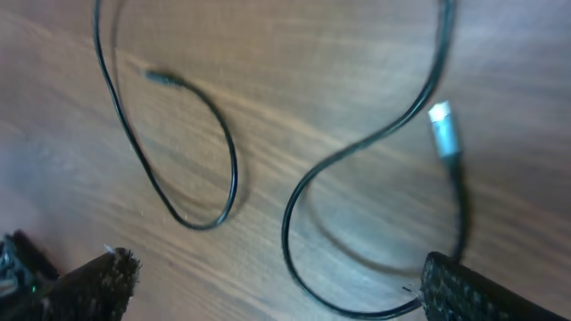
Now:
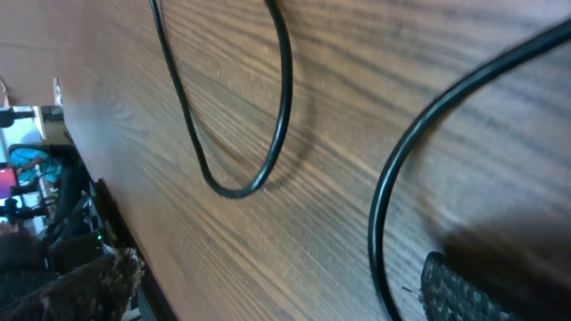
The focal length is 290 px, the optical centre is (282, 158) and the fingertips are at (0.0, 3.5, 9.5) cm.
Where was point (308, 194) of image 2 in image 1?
[249, 221]
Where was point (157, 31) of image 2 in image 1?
[115, 108]
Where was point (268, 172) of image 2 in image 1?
[228, 210]
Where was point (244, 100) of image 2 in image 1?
[199, 166]
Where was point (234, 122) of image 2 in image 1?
[192, 179]
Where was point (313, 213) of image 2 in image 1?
[254, 232]
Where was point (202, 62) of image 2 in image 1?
[162, 138]
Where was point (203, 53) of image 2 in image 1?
[163, 131]
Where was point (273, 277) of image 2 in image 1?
[229, 278]
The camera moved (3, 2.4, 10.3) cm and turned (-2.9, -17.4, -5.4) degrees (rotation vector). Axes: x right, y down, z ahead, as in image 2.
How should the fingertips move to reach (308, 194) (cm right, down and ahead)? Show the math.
Match in image 1: (249, 221)
Lens distortion: small
Without the rotation = (249, 221) rotated by (2.9, 17.4, 5.4) degrees = (333, 207)
Parallax in x = 333 - 308 = 25 px
Pixels from centre = 333 - 282 = 51 px
Depth = (focal length * move right - pixels from centre * move ahead) / parallax = (290 * 3 - 51 * 10.3) / 25 = (870 - 525.3) / 25 = 344.7 / 25 = 13.8 cm
Right of the camera = (x - centre x) * depth / focal length = (308 - 282) * 13.8 / 290 = 1.2 cm
Down from the camera = (y - centre y) * depth / focal length = (194 - 158) * 13.8 / 290 = 1.7 cm
Offset = (right, down, depth) - fingertips = (1.2, 1.7, 13.8) - (0.0, 3.5, 9.5) = (1.2, -1.8, 4.3) cm
If I closed now, would that point be between the fingertips? no
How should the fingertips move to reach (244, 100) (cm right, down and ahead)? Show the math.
Match in image 1: (199, 166)
Lens distortion: small
Without the rotation = (199, 166) rotated by (2.9, 17.4, 5.4) degrees = (289, 148)
Parallax in y = 148 - 100 = 48 px
Pixels from centre = 148 - 158 = -10 px
Depth = (focal length * move down - pixels from centre * move ahead) / parallax = (290 * 2.4 - (-10) * 10.3) / 48 = (696 - (-103)) / 48 = 799 / 48 = 16.6 cm
Right of the camera = (x - centre x) * depth / focal length = (244 - 282) * 16.6 / 290 = -2.2 cm
Down from the camera = (y - centre y) * depth / focal length = (100 - 158) * 16.6 / 290 = -3.3 cm
Offset = (right, down, depth) - fingertips = (-2.2, -3.3, 16.6) - (0.0, 3.5, 9.5) = (-2.2, -6.8, 7.1) cm
If I closed now, would that point be between the fingertips? no
